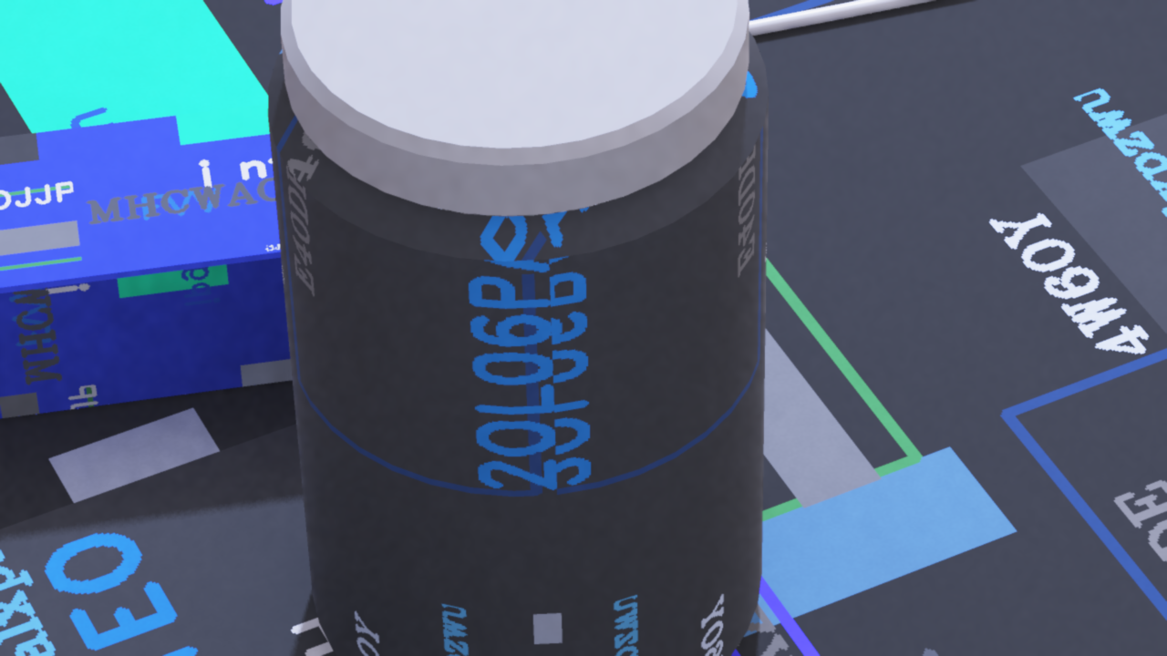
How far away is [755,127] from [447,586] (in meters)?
0.103

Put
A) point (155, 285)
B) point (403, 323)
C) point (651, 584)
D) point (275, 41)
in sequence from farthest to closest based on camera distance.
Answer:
point (275, 41)
point (155, 285)
point (651, 584)
point (403, 323)

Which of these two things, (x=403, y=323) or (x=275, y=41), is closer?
(x=403, y=323)

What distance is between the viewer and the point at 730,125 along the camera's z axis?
71.8 cm

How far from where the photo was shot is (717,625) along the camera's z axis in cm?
78.7

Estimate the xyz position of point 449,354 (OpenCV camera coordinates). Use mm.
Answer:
(-23, 5, 718)

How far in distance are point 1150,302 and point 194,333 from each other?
19.6 centimetres

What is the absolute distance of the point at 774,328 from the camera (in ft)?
2.859

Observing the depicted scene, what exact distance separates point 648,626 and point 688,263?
0.278 ft

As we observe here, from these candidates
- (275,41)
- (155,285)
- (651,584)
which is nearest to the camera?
(651,584)

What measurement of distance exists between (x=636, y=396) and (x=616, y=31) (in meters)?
0.064

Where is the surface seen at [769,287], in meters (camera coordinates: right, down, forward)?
(0.038, -0.008, 0.880)

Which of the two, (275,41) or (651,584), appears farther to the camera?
(275,41)

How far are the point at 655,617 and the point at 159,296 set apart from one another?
133 millimetres

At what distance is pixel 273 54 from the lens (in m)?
0.938

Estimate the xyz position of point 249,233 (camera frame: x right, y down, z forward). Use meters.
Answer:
(-0.066, -0.019, 0.843)

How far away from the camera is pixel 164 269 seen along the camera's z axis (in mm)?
836

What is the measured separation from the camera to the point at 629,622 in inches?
30.23

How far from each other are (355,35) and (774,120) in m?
0.220

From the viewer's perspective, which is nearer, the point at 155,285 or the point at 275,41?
the point at 155,285

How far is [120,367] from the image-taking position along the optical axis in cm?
85.2

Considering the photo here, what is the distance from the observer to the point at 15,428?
33.65 inches

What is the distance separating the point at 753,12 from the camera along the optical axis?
3.100 ft
